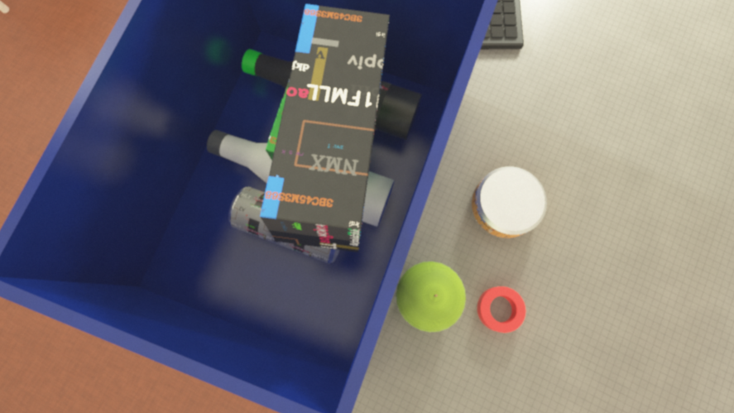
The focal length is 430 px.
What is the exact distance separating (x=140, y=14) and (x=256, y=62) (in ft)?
0.602

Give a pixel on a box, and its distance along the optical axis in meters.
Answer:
(327, 130), 0.329 meters

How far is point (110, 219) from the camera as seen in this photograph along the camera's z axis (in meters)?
0.440

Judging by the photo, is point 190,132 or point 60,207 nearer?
point 60,207

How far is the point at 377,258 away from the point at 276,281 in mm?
128

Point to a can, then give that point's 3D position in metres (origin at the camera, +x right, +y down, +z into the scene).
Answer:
(509,202), at (0.172, -0.005, 0.524)

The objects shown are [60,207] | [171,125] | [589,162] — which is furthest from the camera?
[589,162]

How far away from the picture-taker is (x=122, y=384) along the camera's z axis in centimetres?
136.8

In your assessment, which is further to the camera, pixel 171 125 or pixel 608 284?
pixel 608 284

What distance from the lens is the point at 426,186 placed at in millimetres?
338

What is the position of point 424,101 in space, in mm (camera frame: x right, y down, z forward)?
(79, -142, 588)

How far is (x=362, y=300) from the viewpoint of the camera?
1.745 ft

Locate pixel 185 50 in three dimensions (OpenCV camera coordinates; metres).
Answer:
(-0.193, -0.167, 0.462)

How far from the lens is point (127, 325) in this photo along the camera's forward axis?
33.6cm

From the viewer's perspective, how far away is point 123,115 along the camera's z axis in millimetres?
406

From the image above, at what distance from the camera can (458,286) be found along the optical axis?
18.77 inches

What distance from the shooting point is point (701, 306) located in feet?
1.736

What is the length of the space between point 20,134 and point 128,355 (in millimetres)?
894

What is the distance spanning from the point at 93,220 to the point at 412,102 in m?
0.362
